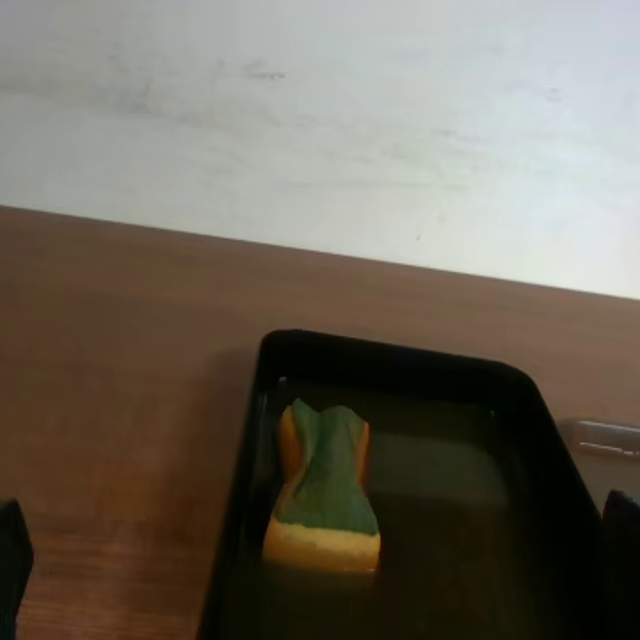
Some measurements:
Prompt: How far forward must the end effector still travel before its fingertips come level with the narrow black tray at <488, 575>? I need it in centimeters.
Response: Around 13.7 centimeters forward.

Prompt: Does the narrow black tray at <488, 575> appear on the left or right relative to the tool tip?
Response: Looks like right.

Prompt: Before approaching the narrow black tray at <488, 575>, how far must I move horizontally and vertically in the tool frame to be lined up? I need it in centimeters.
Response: It's 8.7 centimeters right and 17.4 centimeters down in the gripper's frame.

